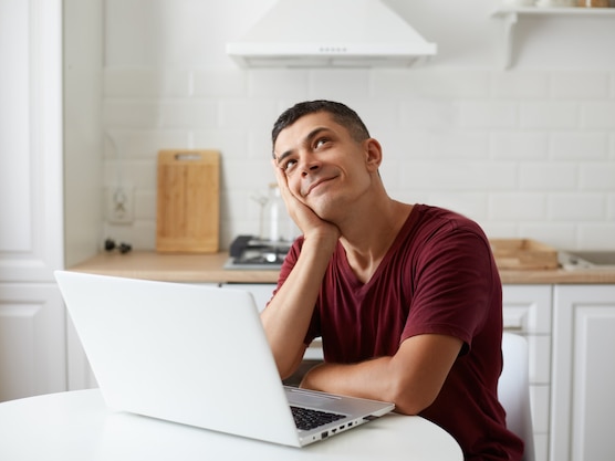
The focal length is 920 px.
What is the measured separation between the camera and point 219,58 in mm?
3416

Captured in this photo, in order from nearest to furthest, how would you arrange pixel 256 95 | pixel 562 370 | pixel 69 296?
1. pixel 69 296
2. pixel 562 370
3. pixel 256 95

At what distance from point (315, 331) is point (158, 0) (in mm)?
1942

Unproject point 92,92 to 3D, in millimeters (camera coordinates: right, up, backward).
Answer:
(-772, 496, -3290)

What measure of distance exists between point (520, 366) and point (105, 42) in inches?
86.5

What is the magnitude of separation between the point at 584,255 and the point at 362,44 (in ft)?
3.97

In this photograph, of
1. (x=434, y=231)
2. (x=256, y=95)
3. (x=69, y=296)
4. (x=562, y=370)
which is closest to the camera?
(x=69, y=296)

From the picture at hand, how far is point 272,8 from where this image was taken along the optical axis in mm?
3049

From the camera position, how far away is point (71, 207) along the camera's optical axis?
3050 mm

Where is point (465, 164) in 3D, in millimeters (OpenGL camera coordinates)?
(588, 247, -3417)

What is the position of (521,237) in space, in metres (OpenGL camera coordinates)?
(0.80, -0.02, -3.44)

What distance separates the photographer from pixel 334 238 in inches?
70.8

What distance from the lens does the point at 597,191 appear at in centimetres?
343

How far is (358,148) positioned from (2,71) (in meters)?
1.57

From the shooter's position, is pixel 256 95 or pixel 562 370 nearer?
pixel 562 370

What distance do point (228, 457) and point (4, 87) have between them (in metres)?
2.02

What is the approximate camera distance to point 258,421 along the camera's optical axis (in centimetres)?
130

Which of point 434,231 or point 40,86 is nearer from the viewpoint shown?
point 434,231

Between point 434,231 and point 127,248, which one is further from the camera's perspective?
point 127,248

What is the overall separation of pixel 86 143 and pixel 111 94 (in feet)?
0.91

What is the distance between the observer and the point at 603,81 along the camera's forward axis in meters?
3.39

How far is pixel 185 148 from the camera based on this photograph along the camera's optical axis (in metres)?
3.43

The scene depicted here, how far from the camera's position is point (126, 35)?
3415 millimetres
